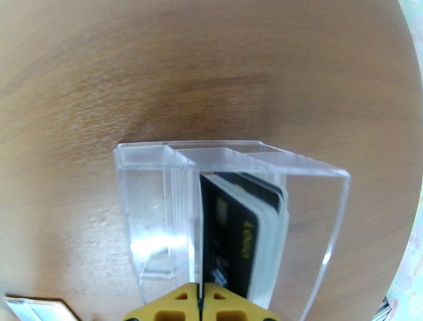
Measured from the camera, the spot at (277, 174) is 14.8cm away.
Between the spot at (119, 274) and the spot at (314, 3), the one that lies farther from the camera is the spot at (119, 274).
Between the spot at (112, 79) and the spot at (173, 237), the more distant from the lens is the spot at (173, 237).
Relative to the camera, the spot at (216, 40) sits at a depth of 12.1cm.
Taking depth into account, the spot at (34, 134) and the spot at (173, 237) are 13.5cm apart.
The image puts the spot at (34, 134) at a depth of 12.8cm.
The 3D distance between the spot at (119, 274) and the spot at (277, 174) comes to 15.0cm.
